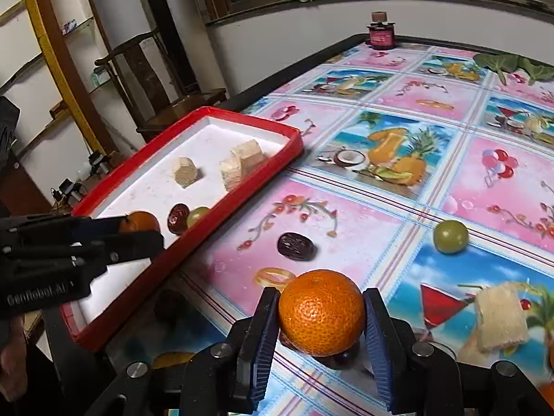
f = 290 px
If the camera focused exactly on the dark date, would the pale block at (498, 316) be blurred because it lies behind the focus or in front of the focus?
In front of the focus
Which image half, right or left, should the arm drop a lid in so it is on the other side from the pale block at (498, 316)?
Left
If a sonar at the camera pinged, whose echo would come back last, the pale block at (498, 316) or the dark date?
The dark date
If the arm swaps the places of the pale block at (498, 316) and the bright tangerine at (321, 312), which way does the pale block at (498, 316) travel in the image, right or left?
Left
